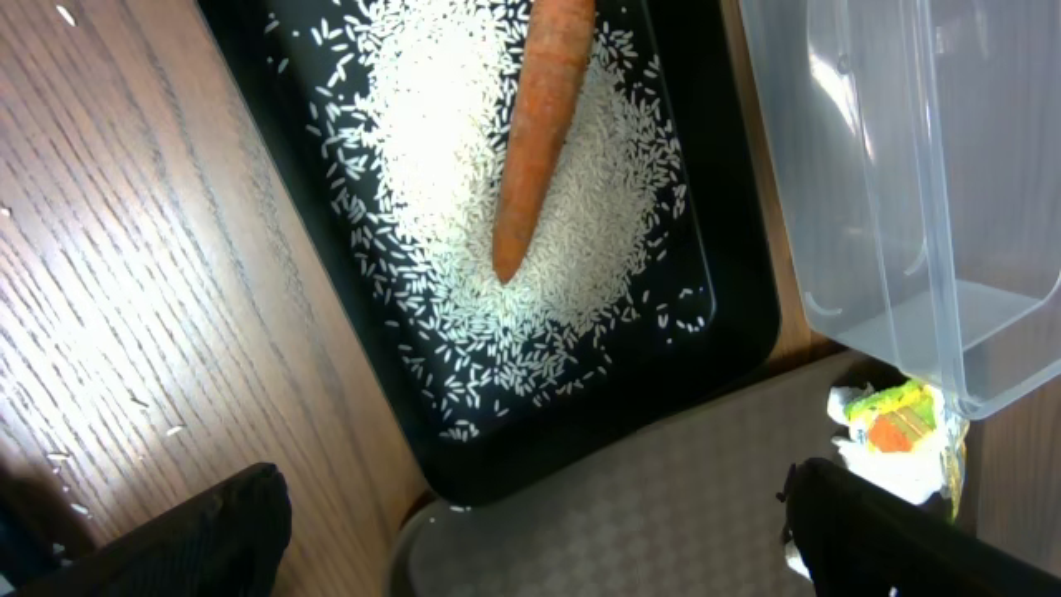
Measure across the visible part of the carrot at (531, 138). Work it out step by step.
Real size: about 2.2 cm
Opposite edges: (511, 134), (562, 144)
Size in the image = sqrt((562 - 511)^2 + (144 - 134)^2) = 52 px
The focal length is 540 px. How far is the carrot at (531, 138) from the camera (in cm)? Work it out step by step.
Distance = focal length * real size / size in the image = 540 * 2.2 / 52 = 22.8 cm
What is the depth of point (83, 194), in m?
0.206
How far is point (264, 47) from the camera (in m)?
0.209
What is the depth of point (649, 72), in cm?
25.7
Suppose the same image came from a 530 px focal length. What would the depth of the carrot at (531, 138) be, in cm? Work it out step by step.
Distance = focal length * real size / size in the image = 530 * 2.2 / 52 = 22.4 cm
